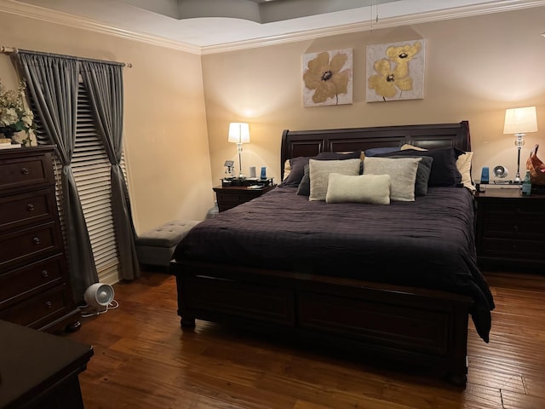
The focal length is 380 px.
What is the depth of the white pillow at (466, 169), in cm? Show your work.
Opposite edges: (468, 151), (471, 191)
True size ≈ 39.1 cm
Size in pixels = √((471 − 468)² + (191 − 151)²) = 40 px
Distance from the camera = focal length × true size / size in pixels = 380 × 39.1 / 40 = 371.4 cm
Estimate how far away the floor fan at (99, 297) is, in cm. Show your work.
Opposite edges: (79, 307), (114, 296)
True size ≈ 31.5 cm
Size in pixels = √((114 − 79)² + (307 − 296)²) = 37 px
Distance from the camera = focal length × true size / size in pixels = 380 × 31.5 / 37 = 323.5 cm
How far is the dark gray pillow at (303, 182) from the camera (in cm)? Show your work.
Opposite edges: (307, 164), (303, 195)
True size ≈ 30.9 cm
Size in pixels = √((307 − 303)² + (195 − 164)²) = 31 px
Distance from the camera = focal length × true size / size in pixels = 380 × 30.9 / 31 = 378.8 cm
